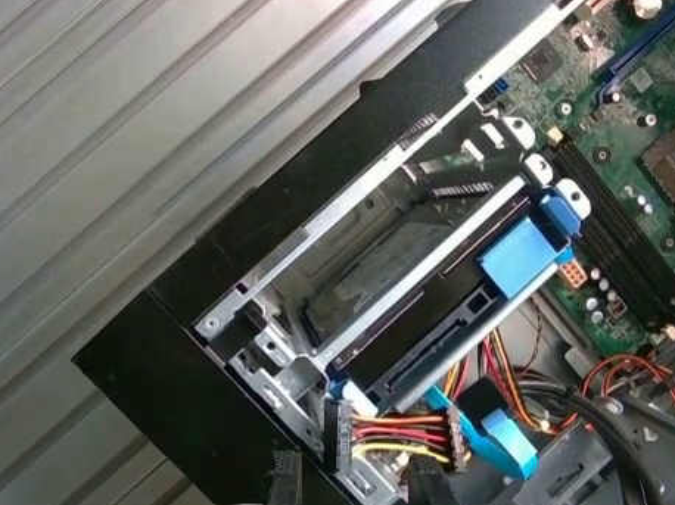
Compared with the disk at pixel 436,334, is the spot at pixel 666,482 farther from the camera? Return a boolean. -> true
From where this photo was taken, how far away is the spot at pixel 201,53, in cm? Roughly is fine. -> around 36 cm
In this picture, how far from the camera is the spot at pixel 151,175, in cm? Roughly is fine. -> around 36 cm
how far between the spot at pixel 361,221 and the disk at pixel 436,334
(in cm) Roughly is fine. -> around 16 cm
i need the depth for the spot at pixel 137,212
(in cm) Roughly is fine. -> around 36 cm
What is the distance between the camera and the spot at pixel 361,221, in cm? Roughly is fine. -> around 37 cm
